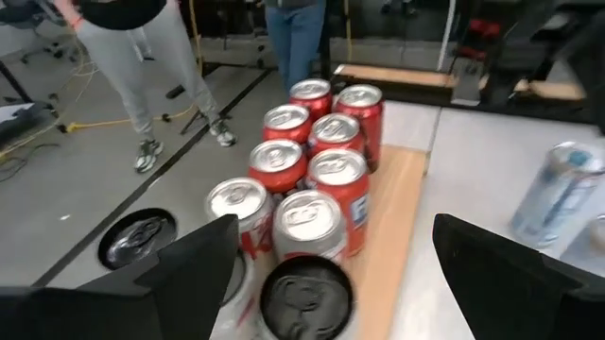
The camera's distance to the point at 474,108 comes out to 64 centimeters.
The estimated distance from the point at 22,40 to the point at 474,108 is 438 centimeters.
The photo places the point at 217,37 at a depth of 371 centimeters.
Straight-line distance, the point at 18,233 to the point at 347,316: 212 centimeters.
From the viewpoint of this photo, the point at 227,91 is 277 centimeters away.
Comparing the point at 347,316 and the point at 549,185, the smaller distance from the camera belongs to the point at 347,316.
The straight-line distance between the point at 227,91 and the point at 217,37 is 136 centimeters.
The depth of the point at 18,233 is 160 centimeters.
